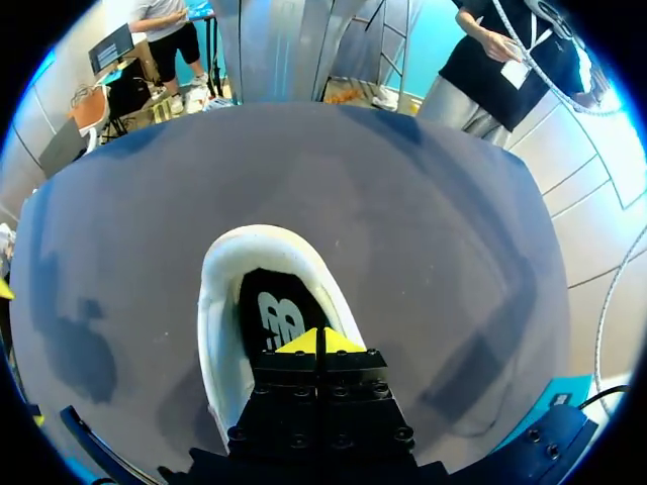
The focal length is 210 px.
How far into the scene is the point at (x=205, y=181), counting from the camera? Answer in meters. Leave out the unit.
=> 0.209
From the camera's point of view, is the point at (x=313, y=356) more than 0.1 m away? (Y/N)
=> N.
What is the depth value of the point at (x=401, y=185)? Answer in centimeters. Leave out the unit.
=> 25.4
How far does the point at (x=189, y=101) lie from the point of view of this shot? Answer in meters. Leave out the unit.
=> 1.233
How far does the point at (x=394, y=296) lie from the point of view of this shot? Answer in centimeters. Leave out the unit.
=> 20.3
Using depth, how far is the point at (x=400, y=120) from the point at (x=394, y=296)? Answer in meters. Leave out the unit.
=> 0.301
